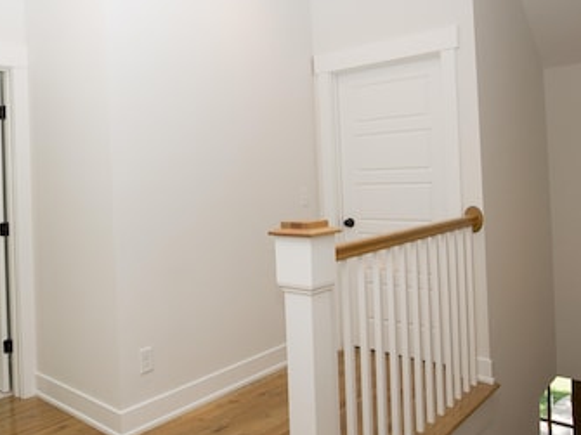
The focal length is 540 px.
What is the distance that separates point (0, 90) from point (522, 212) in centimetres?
366

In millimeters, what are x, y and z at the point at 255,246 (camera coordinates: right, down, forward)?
(-238, 186, 3522)

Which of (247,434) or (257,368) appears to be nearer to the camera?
(247,434)

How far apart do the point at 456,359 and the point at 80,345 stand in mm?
2113

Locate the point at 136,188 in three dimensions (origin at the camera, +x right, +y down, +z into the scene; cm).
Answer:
(-81, -16, 275)

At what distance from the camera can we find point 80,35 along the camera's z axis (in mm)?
2717

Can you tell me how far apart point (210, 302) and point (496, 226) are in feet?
6.25

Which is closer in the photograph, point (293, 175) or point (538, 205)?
point (293, 175)

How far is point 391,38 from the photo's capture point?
3686 mm

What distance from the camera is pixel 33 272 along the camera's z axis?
10.4 ft

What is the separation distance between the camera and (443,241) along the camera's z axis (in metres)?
3.10

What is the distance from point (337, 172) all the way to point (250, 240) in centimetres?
93

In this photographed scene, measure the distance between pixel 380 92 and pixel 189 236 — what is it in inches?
68.5

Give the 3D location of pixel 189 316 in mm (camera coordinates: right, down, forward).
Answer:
(-583, 560, 3074)

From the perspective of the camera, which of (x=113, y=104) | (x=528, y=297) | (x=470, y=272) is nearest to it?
(x=113, y=104)

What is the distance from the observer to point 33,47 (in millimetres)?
3035

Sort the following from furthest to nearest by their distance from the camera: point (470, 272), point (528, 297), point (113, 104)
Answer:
point (528, 297) → point (470, 272) → point (113, 104)

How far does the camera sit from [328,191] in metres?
4.02

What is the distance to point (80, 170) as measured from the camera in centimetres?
280

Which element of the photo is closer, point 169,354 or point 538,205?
point 169,354

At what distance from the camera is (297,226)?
2048 mm

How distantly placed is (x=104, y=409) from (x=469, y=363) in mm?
2108

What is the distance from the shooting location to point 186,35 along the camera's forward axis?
3.01 m
